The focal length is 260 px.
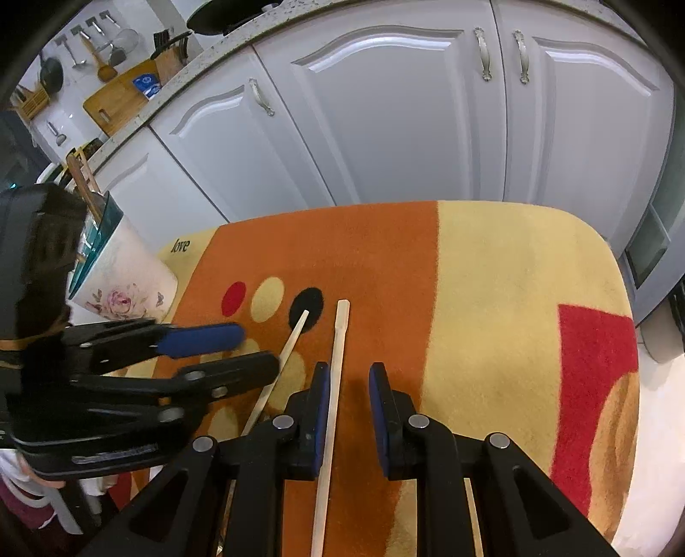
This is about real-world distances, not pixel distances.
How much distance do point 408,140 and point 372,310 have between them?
46.8 centimetres

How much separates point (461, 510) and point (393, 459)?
0.029 m

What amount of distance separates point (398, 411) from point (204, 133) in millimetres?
775

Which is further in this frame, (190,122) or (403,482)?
(190,122)

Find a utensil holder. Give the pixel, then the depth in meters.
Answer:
(124, 274), 0.197 meters

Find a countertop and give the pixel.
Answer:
(183, 75)

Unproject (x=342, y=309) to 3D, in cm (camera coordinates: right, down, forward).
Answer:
(-0.2, 0.4, 17.8)

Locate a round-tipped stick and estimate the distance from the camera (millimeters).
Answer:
(291,338), 179 millimeters

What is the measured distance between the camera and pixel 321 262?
208 mm

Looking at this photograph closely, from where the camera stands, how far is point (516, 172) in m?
0.432

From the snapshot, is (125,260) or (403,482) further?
(125,260)

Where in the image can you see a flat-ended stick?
(336,364)

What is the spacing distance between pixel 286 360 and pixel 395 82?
495 mm

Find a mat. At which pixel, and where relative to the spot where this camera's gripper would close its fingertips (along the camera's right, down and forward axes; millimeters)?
(492, 279), offset (94, -53, 22)

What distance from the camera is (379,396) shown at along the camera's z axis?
0.097 metres

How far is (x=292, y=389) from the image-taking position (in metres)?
0.162

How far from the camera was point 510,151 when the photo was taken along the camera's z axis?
0.394 metres

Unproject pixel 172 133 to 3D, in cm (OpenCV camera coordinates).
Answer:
(-50.4, -49.9, 52.6)

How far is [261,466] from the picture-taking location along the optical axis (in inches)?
2.41

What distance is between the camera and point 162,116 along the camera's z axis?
462mm

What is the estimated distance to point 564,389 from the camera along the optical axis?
104 millimetres

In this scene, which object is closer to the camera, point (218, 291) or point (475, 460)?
point (475, 460)
